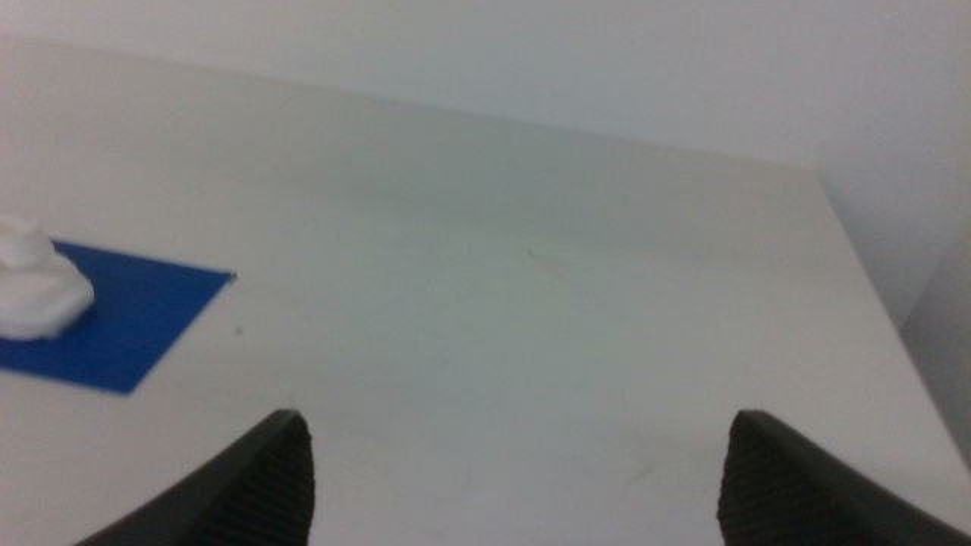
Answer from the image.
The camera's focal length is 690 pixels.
Would the hand remain short of the white shoe at (46, 288) following a 0.44 m forward move along its axis? Write 1 for yes and 0 for no.

0

Tell me which way, left or right, the TCP should go for the white shoe at (46, 288).

left

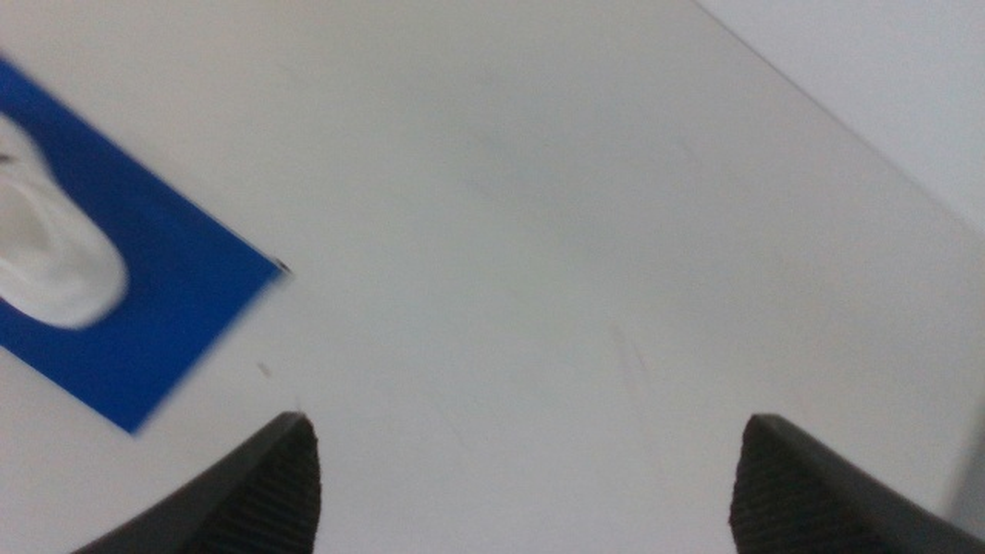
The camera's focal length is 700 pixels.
Would the hand remain short of the white shoe at (63, 270) following a 0.093 m forward move along its axis? Write 1 for yes and 0 for no.

1

Tell me which way, left or right, the TCP should go for the white shoe at (63, 270).

left

